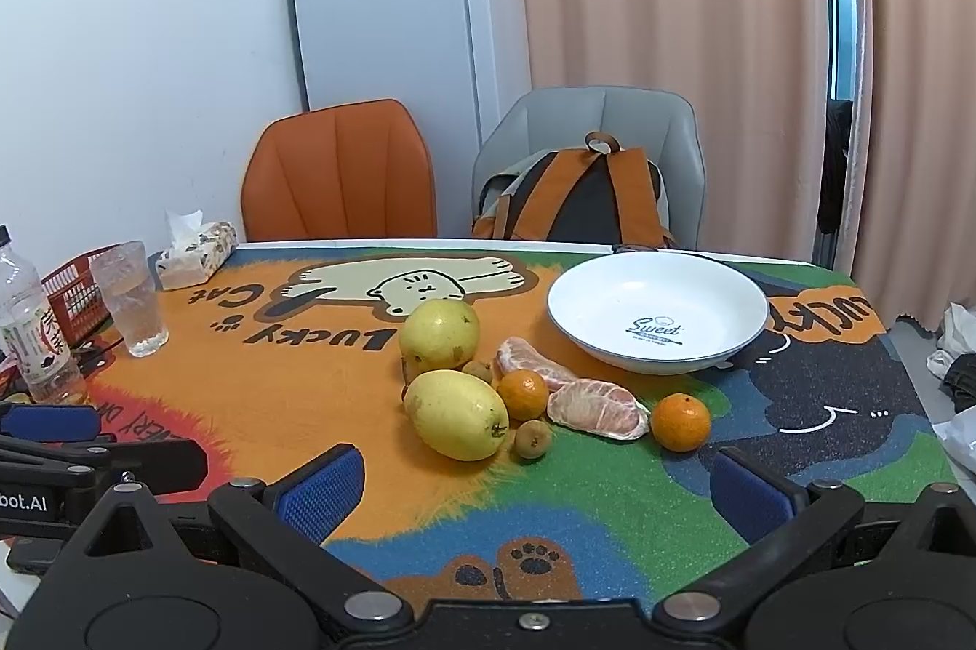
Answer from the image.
> Wider than 6 inches? I mean the round yellow pear at (455, 411). (Y/N)
N
> How far is the small orange at (682, 422) from where the picture was taken? In inches, please. Round it.
14 inches
> Find the distance between the backpack and the camera. In inches, please. Round it.
37 inches
